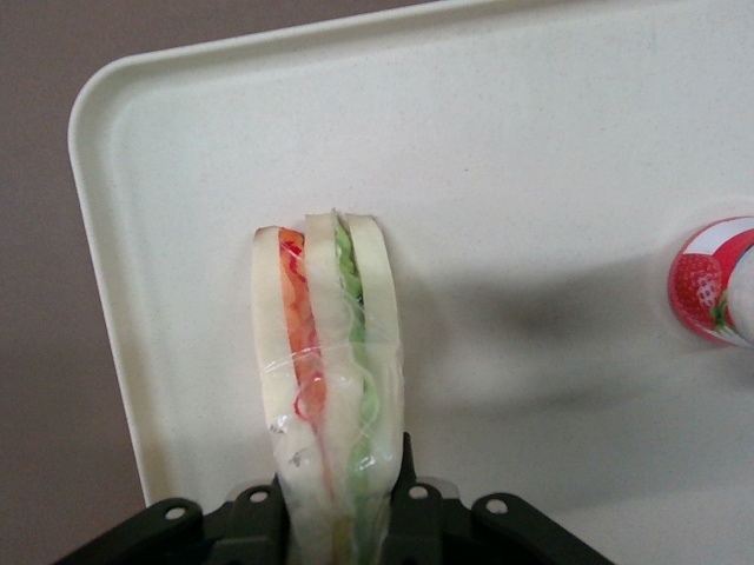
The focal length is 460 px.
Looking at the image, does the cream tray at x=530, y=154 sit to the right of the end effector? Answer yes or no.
Yes
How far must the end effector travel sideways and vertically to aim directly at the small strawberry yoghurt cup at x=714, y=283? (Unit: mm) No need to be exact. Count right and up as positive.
[126, 55]
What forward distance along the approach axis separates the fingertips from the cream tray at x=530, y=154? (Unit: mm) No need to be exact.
31
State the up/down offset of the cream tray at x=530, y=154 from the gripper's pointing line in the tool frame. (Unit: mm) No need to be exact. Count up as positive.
101
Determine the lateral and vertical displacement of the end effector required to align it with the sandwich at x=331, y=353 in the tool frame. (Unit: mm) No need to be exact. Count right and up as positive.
[-4, 33]
